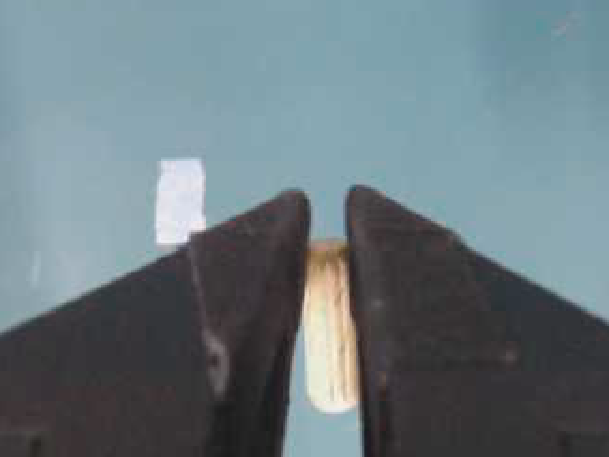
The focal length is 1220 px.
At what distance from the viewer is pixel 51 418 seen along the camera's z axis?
0.084m

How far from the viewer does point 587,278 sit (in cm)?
25.0

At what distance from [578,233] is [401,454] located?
0.172 meters

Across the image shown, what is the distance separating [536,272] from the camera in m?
0.249

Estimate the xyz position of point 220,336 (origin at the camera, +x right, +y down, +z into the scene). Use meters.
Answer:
(-0.007, 0.009, 0.101)

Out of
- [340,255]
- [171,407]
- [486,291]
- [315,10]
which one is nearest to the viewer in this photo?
[171,407]

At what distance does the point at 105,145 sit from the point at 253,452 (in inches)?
5.05

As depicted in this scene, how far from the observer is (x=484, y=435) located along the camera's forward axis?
8.1 cm

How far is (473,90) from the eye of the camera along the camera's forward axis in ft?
0.780

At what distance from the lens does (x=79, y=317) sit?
0.342ft

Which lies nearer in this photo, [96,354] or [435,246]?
[96,354]

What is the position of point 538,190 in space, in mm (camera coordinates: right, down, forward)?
(47, -8, 244)

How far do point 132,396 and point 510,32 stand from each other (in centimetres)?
16.3

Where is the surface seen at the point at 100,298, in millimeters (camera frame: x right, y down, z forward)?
(-18, 6, 109)

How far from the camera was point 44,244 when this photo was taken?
0.247m

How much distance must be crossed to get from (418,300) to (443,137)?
0.138 m

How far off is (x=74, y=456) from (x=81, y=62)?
163 millimetres

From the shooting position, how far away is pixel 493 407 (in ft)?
0.275

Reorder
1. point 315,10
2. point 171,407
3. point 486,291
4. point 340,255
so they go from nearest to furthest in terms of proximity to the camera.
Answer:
point 171,407 < point 486,291 < point 340,255 < point 315,10

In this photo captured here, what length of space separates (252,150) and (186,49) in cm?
2.4

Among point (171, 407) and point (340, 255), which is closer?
point (171, 407)

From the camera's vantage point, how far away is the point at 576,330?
9.7 cm

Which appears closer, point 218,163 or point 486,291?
point 486,291
